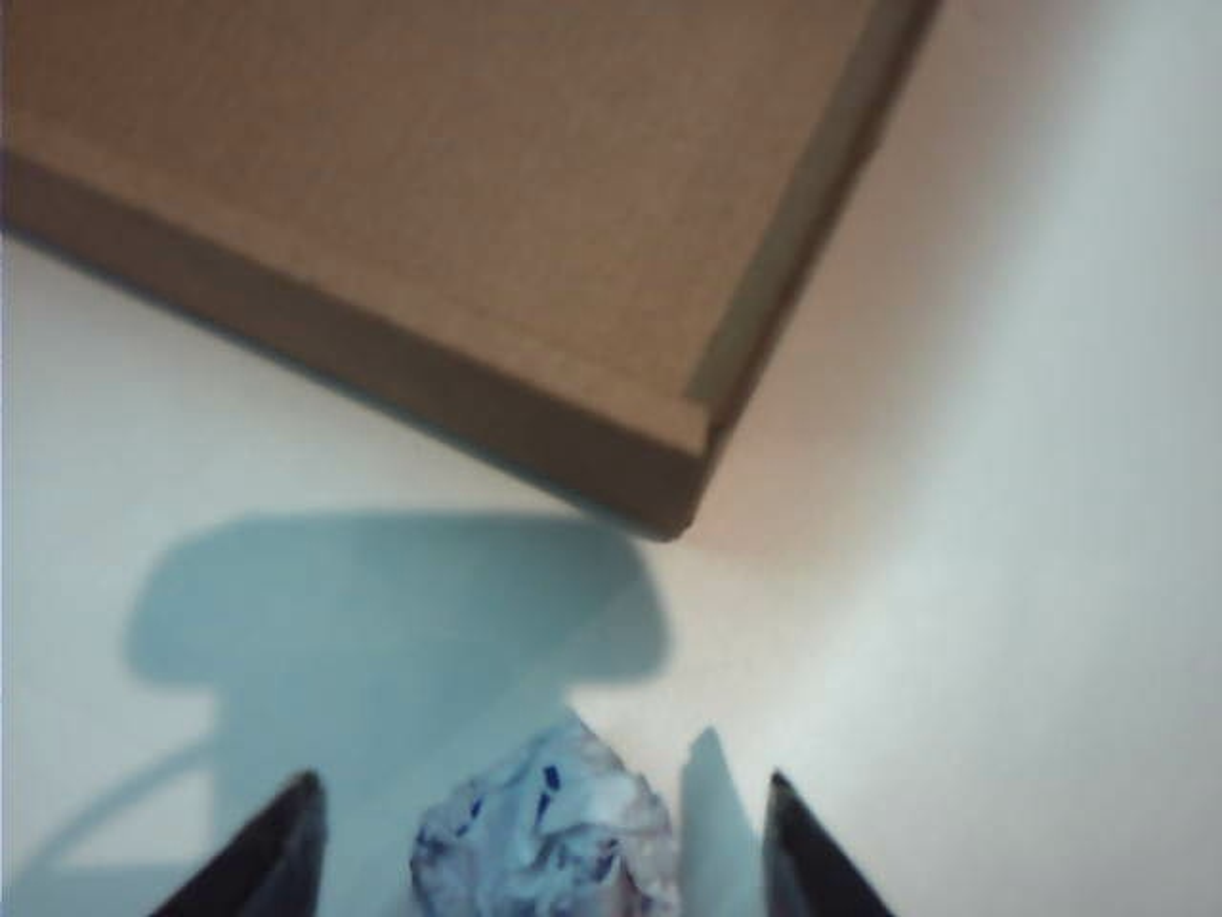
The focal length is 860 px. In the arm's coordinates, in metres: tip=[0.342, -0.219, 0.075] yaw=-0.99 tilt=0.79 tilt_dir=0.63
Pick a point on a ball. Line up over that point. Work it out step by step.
Ball: at (548, 843)
Spot straight below the gripper: (566, 789)
Gap right in the picture ~ -0.002 m
Gap up in the picture ~ -0.007 m
Picture right, in the arm's axes = (cos(yaw), sin(yaw)) = (cos(-0.99), sin(-0.99)) = (0.549, -0.836)
Picture up, in the arm's axes = (-sin(yaw), cos(yaw)) = (0.836, 0.549)
Move = gap right * picture right + gap up * picture up = -0.002 * (0.549, -0.836) + (-0.007) * (0.836, 0.549) = (-0.007, -0.002) m
Target = tip + move = (0.342, -0.219) + (-0.007, -0.002) = (0.335, -0.221) m
Distance to move = sqrt((-0.007)**2 + (-0.002)**2) = 0.007 m
Lined up before the move (within 0.02 m)? 0.007 < 0.02, so yes
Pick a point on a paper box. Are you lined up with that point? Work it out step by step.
Paper box: at (573, 323)
Spot straight below the gripper: (566, 789)
Gap right in the picture ~ -0.003 m
Gap up in the picture ~ 0.074 m
Picture right, in the arm's axes = (cos(yaw), sin(yaw)) = (cos(-0.99), sin(-0.99)) = (0.549, -0.836)
Picture up, in the arm's axes = (-sin(yaw), cos(yaw)) = (0.836, 0.549)
Move = gap right * picture right + gap up * picture up = -0.003 * (0.549, -0.836) + 0.074 * (0.836, 0.549) = (0.060, 0.043) m
Target = tip + move = (0.342, -0.219) + (0.060, 0.043) = (0.402, -0.176) m
Distance to move = sqrt(0.060**2 + 0.043**2) = 0.074 m
Lined up (within 0.02 m)? 0.074 >= 0.02, so no
